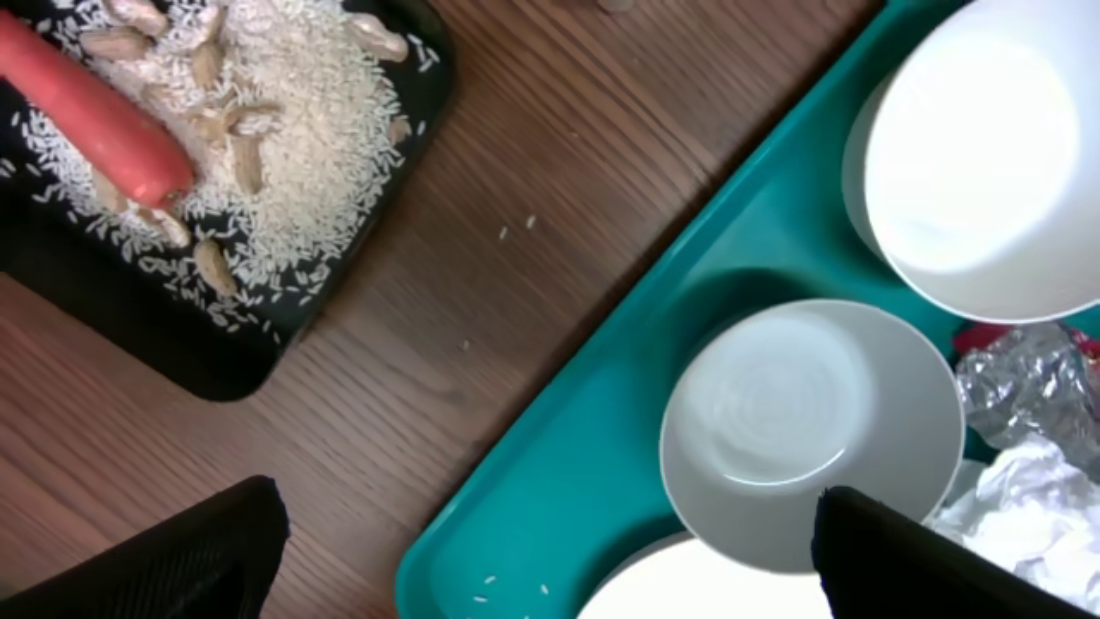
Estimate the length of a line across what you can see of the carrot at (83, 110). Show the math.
Actual size ≈ 2.7 cm
Edges: (63, 133), (108, 84)
Size in the image = √((108 − 63)² + (133 − 84)²) = 67 px
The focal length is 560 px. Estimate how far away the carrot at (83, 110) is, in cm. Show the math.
Distance = focal length × actual size / size in the image = 560 × 2.7 / 67 = 22.6 cm
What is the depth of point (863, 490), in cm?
25.1
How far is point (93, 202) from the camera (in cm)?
25.6
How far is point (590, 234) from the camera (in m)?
0.256
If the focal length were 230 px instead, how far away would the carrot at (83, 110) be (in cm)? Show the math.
Distance = focal length × actual size / size in the image = 230 × 2.7 / 67 = 9.3 cm
